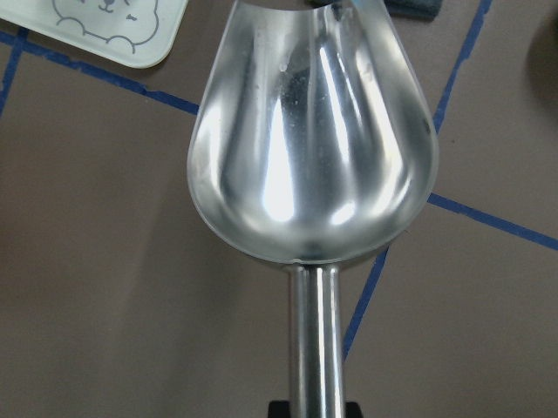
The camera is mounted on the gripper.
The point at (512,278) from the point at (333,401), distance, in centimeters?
33.5 cm
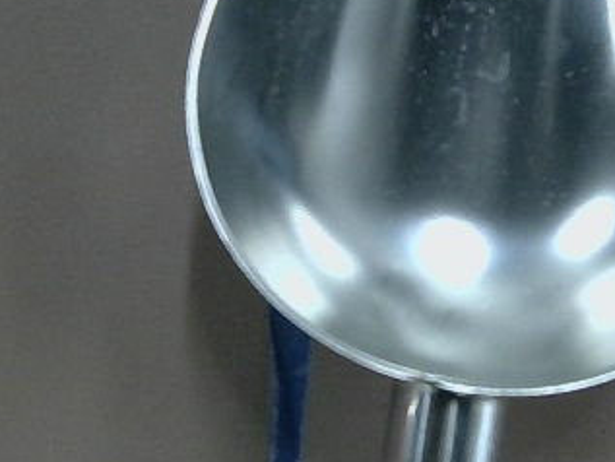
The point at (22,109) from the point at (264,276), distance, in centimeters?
7.2 cm
